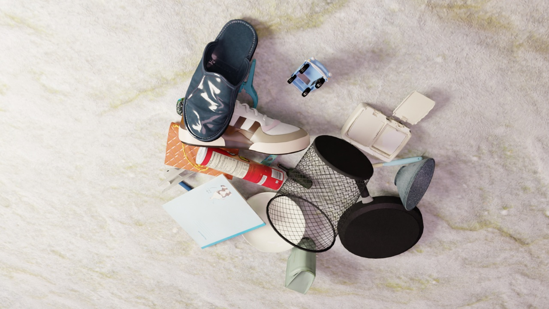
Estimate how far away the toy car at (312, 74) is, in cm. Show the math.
Edges: (322, 64), (298, 89)
Real size parallel to the image plane ≈ 7.3 cm
Size in pixels = √((322 - 298)² + (89 - 64)²) = 35 px
Focal length ≈ 390 px
Depth = focal length · real size / size in pixels = 390 · 7.3 / 35 = 81.3 cm
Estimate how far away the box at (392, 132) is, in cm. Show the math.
Edges: (416, 91), (369, 154)
Real size parallel to the image plane ≈ 17.9 cm
Size in pixels = √((416 - 369)² + (154 - 91)²) = 79 px
Depth = focal length · real size / size in pixels = 390 · 17.9 / 79 = 88.4 cm
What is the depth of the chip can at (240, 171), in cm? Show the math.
Edges: (197, 152), (283, 182)
Real size parallel to the image plane ≈ 21.8 cm
Size in pixels = √((283 - 197)² + (182 - 152)²) = 91 px
Depth = focal length · real size / size in pixels = 390 · 21.8 / 91 = 93.4 cm
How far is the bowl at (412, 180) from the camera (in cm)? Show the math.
Edges: (432, 158), (406, 209)
Real size parallel to the image plane ≈ 13.9 cm
Size in pixels = √((432 - 406)² + (209 - 158)²) = 57 px
Depth = focal length · real size / size in pixels = 390 · 13.9 / 57 = 95.1 cm
